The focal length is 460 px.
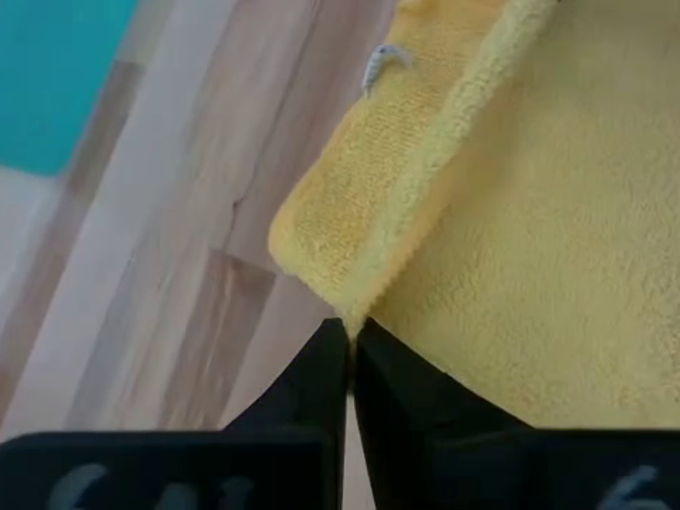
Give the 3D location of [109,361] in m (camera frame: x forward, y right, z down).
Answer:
(0.227, -0.119, 0.055)

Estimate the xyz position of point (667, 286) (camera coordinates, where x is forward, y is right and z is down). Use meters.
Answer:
(0.150, 0.102, 0.010)

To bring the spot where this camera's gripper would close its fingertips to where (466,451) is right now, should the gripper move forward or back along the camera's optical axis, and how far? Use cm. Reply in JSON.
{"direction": "back", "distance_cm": 6.3}

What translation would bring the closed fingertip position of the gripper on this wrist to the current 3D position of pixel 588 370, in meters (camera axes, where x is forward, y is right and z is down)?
(0.042, 0.078, 0.017)

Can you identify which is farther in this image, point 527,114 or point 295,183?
point 295,183

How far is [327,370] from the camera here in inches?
3.01

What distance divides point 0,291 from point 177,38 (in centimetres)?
18.8

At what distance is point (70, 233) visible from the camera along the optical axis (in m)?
0.256

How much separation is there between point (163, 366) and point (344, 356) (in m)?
0.161

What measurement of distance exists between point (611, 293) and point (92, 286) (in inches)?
9.45

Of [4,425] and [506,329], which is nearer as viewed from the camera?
[506,329]

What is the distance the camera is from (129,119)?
0.846 feet

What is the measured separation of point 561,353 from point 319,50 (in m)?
0.169

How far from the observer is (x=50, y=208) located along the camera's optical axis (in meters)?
0.266

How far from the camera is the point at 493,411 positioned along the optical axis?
0.211 ft

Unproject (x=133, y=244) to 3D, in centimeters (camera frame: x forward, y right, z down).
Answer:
(23.8, -11.1, -0.6)

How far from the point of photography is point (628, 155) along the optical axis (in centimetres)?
16.1

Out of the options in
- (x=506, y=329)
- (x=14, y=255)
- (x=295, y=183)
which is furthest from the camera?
(x=14, y=255)

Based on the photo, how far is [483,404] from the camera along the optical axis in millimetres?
66

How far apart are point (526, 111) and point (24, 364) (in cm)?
28.4

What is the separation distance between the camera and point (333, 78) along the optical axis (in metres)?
0.217

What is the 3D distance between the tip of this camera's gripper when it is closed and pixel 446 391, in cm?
4.3

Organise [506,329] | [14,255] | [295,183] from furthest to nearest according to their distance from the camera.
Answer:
[14,255] → [295,183] → [506,329]

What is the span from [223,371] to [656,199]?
17.8 cm

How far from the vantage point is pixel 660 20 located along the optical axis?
0.165m

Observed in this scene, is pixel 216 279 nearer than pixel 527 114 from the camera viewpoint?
No

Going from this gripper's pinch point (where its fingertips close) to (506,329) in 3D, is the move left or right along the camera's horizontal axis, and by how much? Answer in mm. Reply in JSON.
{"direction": "right", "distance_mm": 56}
